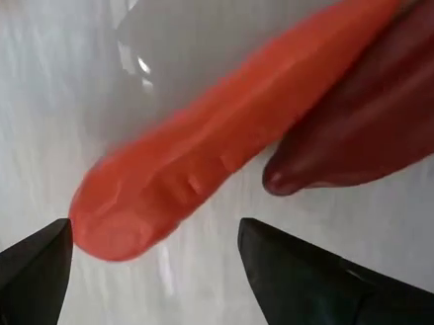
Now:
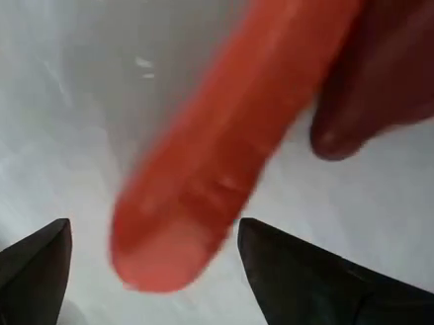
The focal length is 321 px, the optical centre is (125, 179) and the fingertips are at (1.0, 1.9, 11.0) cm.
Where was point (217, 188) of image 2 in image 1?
[185, 184]
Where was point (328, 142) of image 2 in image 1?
[276, 181]
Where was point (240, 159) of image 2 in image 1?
[208, 168]
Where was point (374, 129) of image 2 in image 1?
[310, 181]
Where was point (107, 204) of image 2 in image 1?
[80, 176]
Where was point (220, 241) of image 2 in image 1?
[169, 230]
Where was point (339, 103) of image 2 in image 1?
[293, 153]
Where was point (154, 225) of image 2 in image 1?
[122, 200]
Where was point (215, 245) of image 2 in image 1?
[163, 232]
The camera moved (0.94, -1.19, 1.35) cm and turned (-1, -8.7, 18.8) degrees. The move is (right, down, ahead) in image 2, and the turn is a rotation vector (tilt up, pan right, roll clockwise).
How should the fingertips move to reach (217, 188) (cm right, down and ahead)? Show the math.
Match in image 1: (185, 184)
Lens distortion: small
With the camera's turn undone = (185, 184) rotated by (1, 8.7, -18.8) degrees = (234, 150)
Shift in y = 150 - 188 = -38 px
Pixels from centre = 150 - 179 = -29 px
Depth = (focal length * move down - pixels from centre * move ahead) / shift = (321 * (-1.19) - (-29) * 1.35) / (-38) = (-381.99 - (-39.15)) / (-38) = -342.84 / (-38) = 9.0 cm
Right of the camera = (x - centre x) * depth / focal length = (217 - 125) * 9.0 / 321 = 2.6 cm
Down from the camera = (y - centre y) * depth / focal length = (188 - 179) * 9.0 / 321 = 0.3 cm
From the fingertips = (right, down, depth) - fingertips = (2.6, 0.3, 9.0) - (1.0, 1.9, 11.0) = (1.6, -1.6, -2.0) cm
Would closing now pinch that exact spot? no
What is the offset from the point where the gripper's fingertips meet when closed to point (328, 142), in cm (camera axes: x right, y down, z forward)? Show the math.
Match in image 1: (276, 181)
Lens distortion: small
With the camera's turn undone = (276, 181) rotated by (1, 8.7, -18.8) degrees = (331, 114)
Shift in y = 114 - 142 = -28 px
Pixels from centre = 114 - 179 = -65 px
Depth = (focal length * move down - pixels from centre * move ahead) / shift = (321 * (-1.19) - (-65) * 1.35) / (-28) = (-381.99 - (-87.75)) / (-28) = -294.24 / (-28) = 10.5 cm
Right of the camera = (x - centre x) * depth / focal length = (328 - 125) * 10.5 / 321 = 6.6 cm
Down from the camera = (y - centre y) * depth / focal length = (142 - 179) * 10.5 / 321 = -1.2 cm
From the fingertips = (right, down, depth) - fingertips = (6.6, -1.2, 10.5) - (1.0, 1.9, 11.0) = (5.6, -3.1, -0.5) cm
Would closing now pinch that exact spot? no
